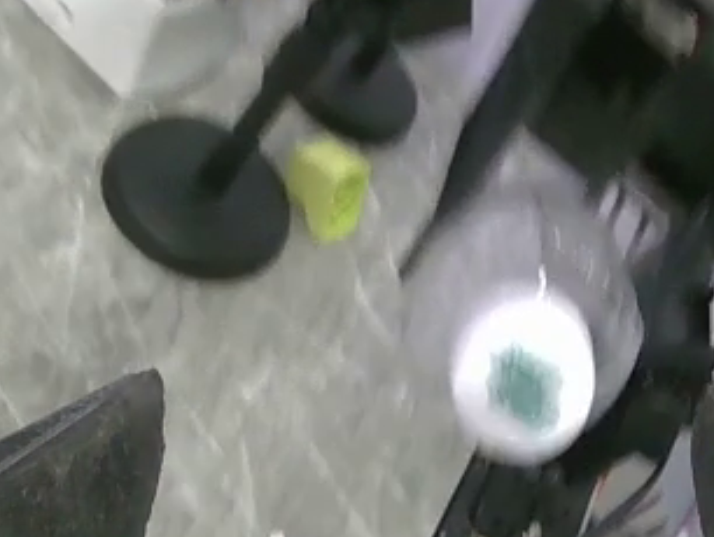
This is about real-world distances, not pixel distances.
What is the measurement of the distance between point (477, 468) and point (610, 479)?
0.359 feet

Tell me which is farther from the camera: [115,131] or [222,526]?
[115,131]

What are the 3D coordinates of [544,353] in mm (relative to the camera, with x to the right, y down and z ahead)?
(37, 17, 175)

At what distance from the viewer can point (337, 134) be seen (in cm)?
63.3

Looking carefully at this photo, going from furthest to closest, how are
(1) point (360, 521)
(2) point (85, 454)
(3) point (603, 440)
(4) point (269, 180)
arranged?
(4) point (269, 180), (3) point (603, 440), (1) point (360, 521), (2) point (85, 454)

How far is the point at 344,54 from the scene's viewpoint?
65.5cm

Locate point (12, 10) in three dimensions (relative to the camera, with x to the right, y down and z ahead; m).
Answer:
(-0.193, -0.146, 0.544)

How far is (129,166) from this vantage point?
1.684 feet

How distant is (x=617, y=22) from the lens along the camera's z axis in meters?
0.283

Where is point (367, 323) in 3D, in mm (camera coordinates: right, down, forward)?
(7, 34, 561)

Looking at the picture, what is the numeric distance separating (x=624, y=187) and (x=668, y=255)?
0.171 ft

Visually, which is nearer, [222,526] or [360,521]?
[222,526]

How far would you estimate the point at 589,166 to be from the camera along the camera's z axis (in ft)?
1.074

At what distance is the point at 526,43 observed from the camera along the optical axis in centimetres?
27.5

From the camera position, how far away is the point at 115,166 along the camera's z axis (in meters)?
0.511

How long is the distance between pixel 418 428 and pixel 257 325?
11.3 centimetres

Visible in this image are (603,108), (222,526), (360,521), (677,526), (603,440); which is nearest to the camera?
(603,108)

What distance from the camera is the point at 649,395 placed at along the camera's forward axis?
1.554ft

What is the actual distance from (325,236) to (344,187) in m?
0.035

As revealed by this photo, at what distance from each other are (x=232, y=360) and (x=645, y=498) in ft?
1.003

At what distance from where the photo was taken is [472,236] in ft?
0.713

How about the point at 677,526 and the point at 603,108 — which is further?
the point at 677,526

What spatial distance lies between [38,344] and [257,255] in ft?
0.428
